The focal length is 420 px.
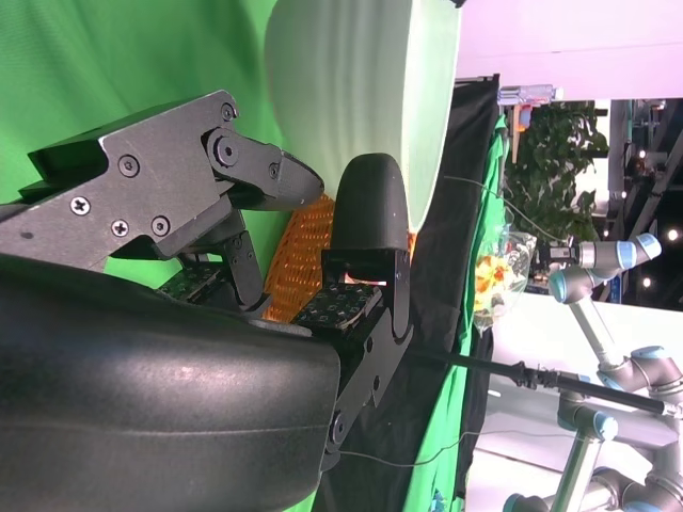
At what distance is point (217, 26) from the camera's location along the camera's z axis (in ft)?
1.013

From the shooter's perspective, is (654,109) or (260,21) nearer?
(260,21)

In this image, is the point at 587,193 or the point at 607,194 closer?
the point at 587,193

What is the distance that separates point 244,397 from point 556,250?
1190 millimetres

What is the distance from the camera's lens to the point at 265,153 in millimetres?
140

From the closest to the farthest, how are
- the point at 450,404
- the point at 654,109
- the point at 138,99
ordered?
the point at 138,99 < the point at 450,404 < the point at 654,109

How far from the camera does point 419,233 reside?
1.040 m

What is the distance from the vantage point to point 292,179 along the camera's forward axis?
0.524 ft

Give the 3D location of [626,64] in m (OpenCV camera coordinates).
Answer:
(1.349, -0.924, 1.977)

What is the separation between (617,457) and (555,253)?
2.441 ft

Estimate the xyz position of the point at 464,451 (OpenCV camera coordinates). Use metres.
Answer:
(0.317, 0.533, 1.114)

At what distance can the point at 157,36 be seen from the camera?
262mm

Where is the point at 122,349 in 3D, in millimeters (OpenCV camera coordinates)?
(-35, 14, 63)

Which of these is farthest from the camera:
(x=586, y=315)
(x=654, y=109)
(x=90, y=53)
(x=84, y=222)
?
(x=654, y=109)

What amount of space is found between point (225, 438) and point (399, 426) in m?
0.835

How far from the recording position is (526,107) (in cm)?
285.9

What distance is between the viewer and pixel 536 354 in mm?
1613

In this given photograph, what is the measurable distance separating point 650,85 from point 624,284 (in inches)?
119.91

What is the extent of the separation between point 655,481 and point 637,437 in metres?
0.119

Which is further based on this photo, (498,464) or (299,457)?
(498,464)

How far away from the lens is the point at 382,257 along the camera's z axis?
0.528 feet

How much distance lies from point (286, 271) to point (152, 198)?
278mm

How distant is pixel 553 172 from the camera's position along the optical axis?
12.016 ft
